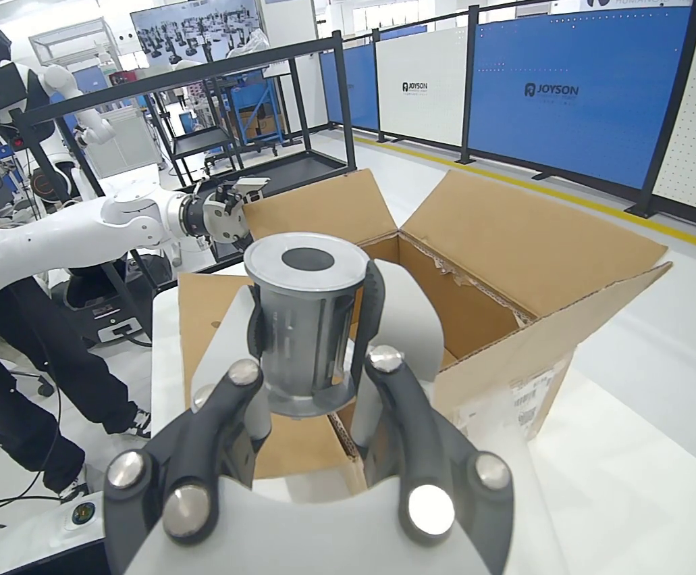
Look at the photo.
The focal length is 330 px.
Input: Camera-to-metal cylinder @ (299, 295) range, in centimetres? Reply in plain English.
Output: 10.2 cm, roughly.
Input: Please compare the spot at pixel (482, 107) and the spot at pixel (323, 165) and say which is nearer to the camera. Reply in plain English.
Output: The spot at pixel (323, 165) is the nearer one.
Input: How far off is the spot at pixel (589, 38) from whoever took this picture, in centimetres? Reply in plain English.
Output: Roughly 165.5 cm from the viewpoint.
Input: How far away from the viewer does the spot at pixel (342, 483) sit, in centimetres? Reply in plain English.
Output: I'd say 39.3 cm.
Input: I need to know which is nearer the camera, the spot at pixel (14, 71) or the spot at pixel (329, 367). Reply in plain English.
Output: Closer: the spot at pixel (329, 367)
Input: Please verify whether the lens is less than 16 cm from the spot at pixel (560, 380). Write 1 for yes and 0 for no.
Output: 0
